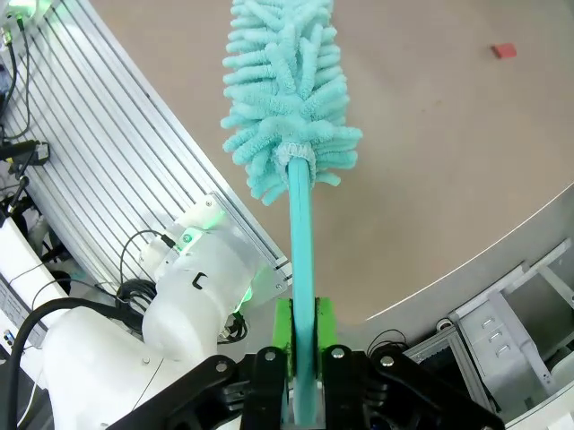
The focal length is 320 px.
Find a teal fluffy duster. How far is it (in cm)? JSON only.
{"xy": [285, 90], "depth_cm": 14.7}
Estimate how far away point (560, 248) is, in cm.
124.4
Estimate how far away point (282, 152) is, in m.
0.144
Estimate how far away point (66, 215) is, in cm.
63.9
